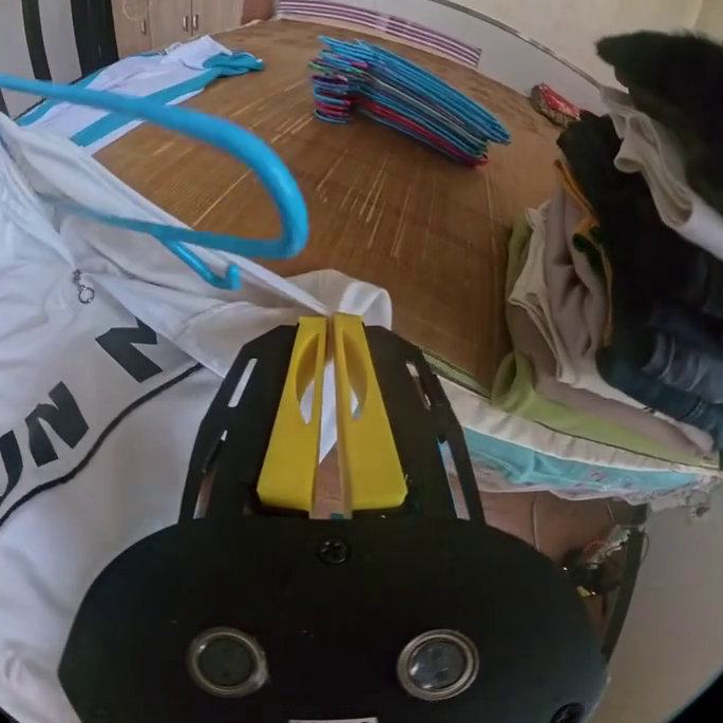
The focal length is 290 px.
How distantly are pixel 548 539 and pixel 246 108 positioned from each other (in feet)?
5.828

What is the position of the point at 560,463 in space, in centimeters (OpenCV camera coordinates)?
(32.1, 17.2, 40.9)

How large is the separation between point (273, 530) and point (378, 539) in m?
0.020

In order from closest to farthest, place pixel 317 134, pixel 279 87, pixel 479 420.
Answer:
pixel 479 420 < pixel 317 134 < pixel 279 87

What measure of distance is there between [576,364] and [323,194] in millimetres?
417

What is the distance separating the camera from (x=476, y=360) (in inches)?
14.48

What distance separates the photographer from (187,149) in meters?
0.375

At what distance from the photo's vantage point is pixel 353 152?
0.482 metres

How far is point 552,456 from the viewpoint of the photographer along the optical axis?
1.301ft

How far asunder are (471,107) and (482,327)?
45.3 cm

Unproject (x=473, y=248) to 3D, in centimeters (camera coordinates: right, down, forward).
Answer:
(19.2, -18.3, 45.5)

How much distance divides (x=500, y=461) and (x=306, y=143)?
0.638 m

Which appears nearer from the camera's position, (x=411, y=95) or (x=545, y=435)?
(x=545, y=435)

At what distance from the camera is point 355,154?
0.479m

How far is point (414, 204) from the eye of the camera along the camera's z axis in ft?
1.505

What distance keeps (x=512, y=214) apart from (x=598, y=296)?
0.404 meters

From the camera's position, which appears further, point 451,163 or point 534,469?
point 451,163

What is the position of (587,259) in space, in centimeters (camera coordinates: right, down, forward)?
(25.3, -10.2, 26.1)

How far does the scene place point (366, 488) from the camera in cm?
6.6

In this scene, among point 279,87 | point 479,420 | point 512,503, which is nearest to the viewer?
point 479,420

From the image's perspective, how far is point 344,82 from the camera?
42.9cm

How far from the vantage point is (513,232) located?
0.475 metres

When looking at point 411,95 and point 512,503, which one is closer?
point 411,95
